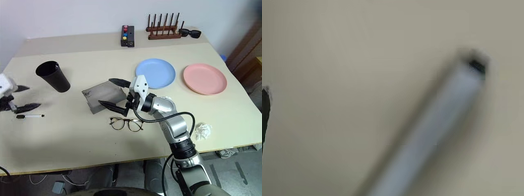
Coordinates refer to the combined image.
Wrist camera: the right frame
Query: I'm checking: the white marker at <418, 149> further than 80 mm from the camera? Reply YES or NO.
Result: YES.
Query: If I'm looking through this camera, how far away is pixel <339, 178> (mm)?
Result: 134
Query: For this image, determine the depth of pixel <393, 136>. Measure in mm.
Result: 131
